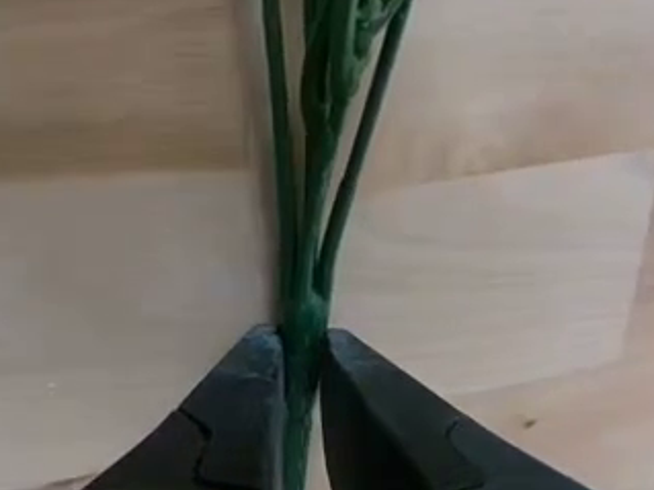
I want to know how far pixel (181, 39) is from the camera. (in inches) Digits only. 3.3
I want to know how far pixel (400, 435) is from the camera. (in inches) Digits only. 2.8
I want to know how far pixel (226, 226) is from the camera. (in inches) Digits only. 3.8
